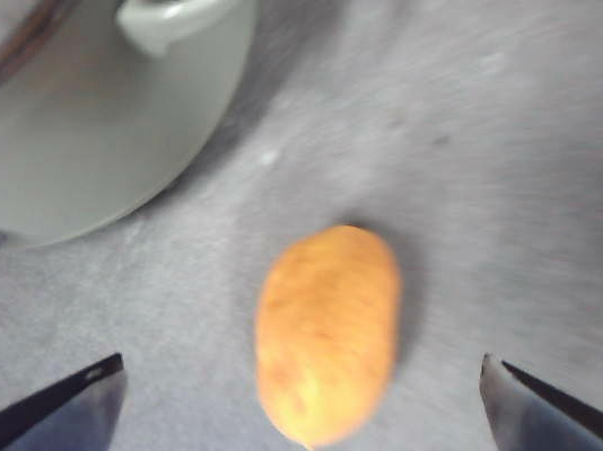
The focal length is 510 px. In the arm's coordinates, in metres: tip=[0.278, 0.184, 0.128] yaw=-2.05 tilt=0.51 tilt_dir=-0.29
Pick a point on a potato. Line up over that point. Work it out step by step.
Potato: at (328, 334)
Going straight down, the gripper lands at: (321, 357)
Error right in the image ~ 0.002 m
Error up in the image ~ 0.009 m
Image right, in the arm's axes = (cos(yaw), sin(yaw)) = (cos(-2.05), sin(-2.05)) = (-0.461, -0.887)
Image up, in the arm's axes = (-sin(yaw), cos(yaw)) = (0.887, -0.461)
Move = error right * image right + error up * image up = 0.002 * (-0.461, -0.887) + 0.009 * (0.887, -0.461) = (0.007, -0.006) m
Goal = tip + move = (0.278, 0.184) + (0.007, -0.006) = (0.285, 0.178) m
Length of the move = sqrt(0.007**2 + (-0.006)**2) = 0.009 m
Lined up before moving (within 0.02 m)? 0.009 < 0.02, so yes
